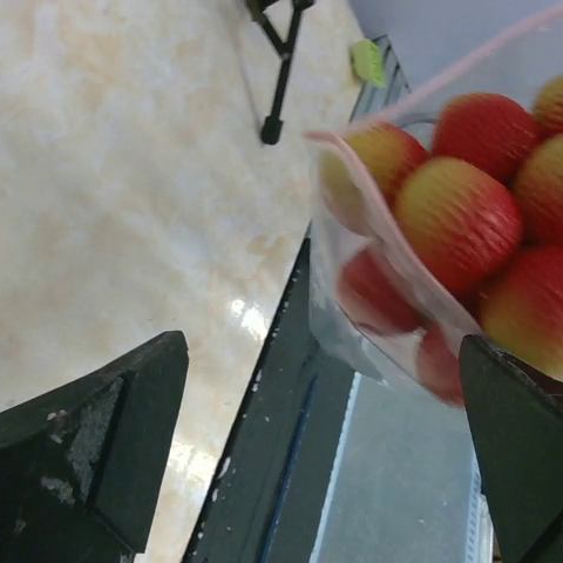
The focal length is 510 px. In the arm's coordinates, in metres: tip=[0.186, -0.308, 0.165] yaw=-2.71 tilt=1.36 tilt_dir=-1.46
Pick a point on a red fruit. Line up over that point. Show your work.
Red fruit: at (485, 129)
Spot straight below the gripper: (39, 382)
Offset right in the image ≈ 0.010 m
Offset up in the image ≈ 0.060 m
Image right, in the arm's axes = (cos(yaw), sin(yaw)) = (cos(-2.71), sin(-2.71)) = (-0.908, -0.418)
Image up, in the arm's axes = (-sin(yaw), cos(yaw)) = (0.418, -0.908)
Move = offset right × image right + offset up × image up = 0.010 × (-0.908, -0.418) + 0.060 × (0.418, -0.908) = (0.016, -0.059) m
Target = tip + move = (0.186, -0.308) + (0.016, -0.059) = (0.202, -0.367) m
Distance to move = √(0.016² + (-0.059)²) = 0.061 m
Lined up before moving (within 0.02 m)? 0.061 ≥ 0.02, so no
